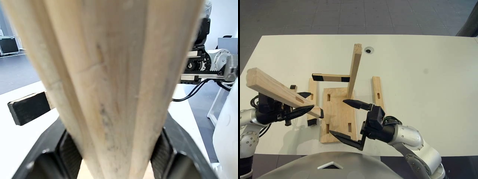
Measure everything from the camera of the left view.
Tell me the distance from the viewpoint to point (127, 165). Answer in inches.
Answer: 2.6in
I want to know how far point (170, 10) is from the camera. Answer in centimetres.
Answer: 3.0cm
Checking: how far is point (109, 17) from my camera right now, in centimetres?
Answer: 2.9cm
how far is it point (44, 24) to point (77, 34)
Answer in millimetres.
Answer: 9mm
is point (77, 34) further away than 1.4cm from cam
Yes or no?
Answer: Yes
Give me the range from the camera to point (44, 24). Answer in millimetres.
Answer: 30mm
